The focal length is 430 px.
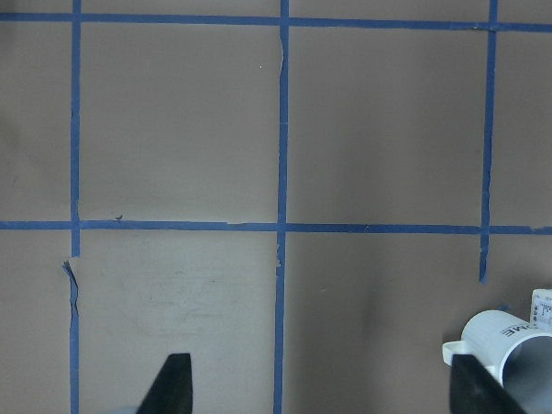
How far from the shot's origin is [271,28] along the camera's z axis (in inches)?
19.19

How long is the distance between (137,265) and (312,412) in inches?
10.56

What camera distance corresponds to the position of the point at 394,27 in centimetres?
48.6

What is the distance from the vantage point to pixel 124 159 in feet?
1.615

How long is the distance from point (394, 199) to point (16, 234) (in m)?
0.438

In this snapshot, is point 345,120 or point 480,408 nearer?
point 480,408

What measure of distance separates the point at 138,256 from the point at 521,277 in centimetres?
44.9

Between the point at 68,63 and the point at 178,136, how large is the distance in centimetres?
14.8

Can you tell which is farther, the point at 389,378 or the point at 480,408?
the point at 389,378

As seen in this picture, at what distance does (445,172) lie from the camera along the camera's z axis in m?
0.491

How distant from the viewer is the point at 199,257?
49.5cm

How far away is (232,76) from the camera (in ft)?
1.605

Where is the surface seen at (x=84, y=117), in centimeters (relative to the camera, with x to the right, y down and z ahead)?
(-21.8, -10.3, 49.1)

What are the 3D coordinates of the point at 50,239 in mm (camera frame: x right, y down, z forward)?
(-259, 37, 495)

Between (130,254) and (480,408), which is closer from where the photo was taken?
(480,408)

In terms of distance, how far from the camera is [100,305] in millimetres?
497

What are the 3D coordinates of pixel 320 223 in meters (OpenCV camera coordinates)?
(0.052, 0.019, 0.493)

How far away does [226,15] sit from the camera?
0.487 meters

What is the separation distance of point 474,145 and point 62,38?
487 mm

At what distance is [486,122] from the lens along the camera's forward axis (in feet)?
1.607

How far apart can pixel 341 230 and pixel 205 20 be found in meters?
0.285
